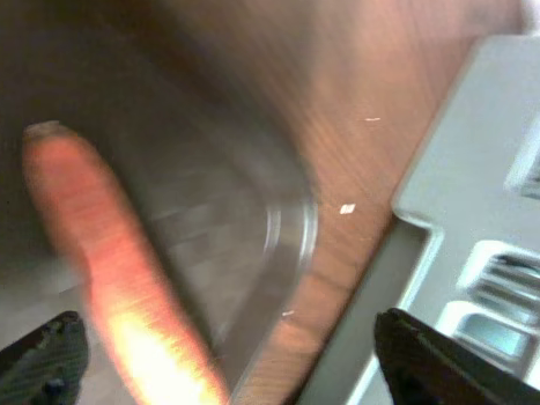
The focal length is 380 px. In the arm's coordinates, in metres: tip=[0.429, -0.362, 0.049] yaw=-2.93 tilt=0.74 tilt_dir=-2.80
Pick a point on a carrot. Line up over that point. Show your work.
Carrot: pixel (154, 346)
Going straight down, the gripper lands at: (149, 271)
Gap right in the picture ≈ -0.003 m
Gap up in the picture ≈ -0.026 m
Picture right, in the arm's axes = (cos(yaw), sin(yaw)) = (cos(-2.93), sin(-2.93)) = (-0.978, -0.210)
Picture up, in the arm's axes = (-sin(yaw), cos(yaw)) = (0.210, -0.978)
Move = gap right × picture right + gap up × picture up = -0.003 × (-0.978, -0.210) + (-0.026) × (0.210, -0.978) = (-0.003, 0.026) m
Goal = tip + move = (0.429, -0.362) + (-0.003, 0.026) = (0.426, -0.336) m
Distance to move = √((-0.003)² + 0.026²) = 0.026 m
Lined up to begin with (within 0.02 m)? 0.026 ≥ 0.02, so no
